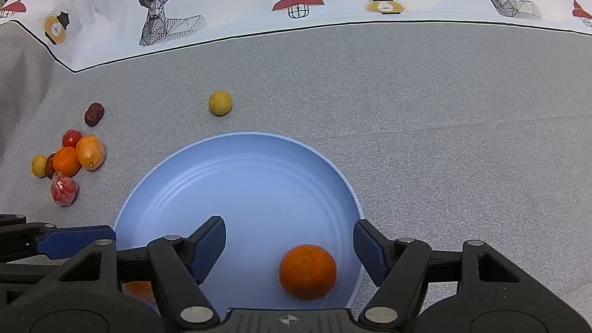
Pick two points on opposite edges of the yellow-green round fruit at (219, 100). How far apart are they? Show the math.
True size: about 2.9 cm
Endpoints: (219, 90), (221, 116)
Apparent size = sqrt((221 - 219)^2 + (116 - 90)^2) = 26 px
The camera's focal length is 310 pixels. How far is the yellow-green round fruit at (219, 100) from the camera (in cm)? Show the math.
Depth = focal length * true size / apparent size = 310 * 2.9 / 26 = 34.6 cm
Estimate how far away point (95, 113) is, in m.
0.354
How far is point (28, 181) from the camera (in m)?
0.309
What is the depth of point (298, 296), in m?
0.192
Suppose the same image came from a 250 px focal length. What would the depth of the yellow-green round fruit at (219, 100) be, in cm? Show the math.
Depth = focal length * true size / apparent size = 250 * 2.9 / 26 = 27.9 cm
